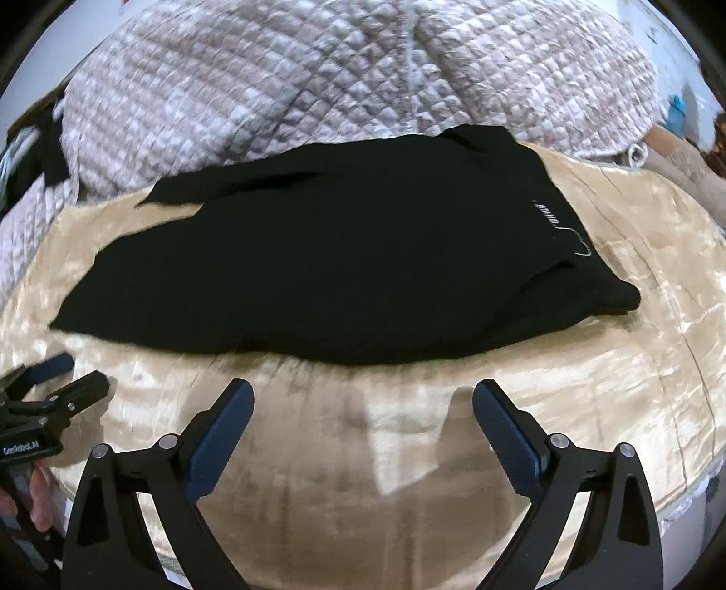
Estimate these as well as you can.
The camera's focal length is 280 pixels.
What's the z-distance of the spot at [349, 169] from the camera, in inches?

The camera is 10.2 inches from the spot at [349, 169].

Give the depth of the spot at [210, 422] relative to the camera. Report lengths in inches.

Looks like 3.0 inches.

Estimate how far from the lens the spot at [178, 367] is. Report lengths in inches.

Somewhere near 5.7 inches.

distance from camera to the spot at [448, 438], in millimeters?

Approximately 112 millimeters.

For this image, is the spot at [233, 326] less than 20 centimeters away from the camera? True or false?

true

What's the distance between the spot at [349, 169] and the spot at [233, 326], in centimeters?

Just about 19.3 centimeters.

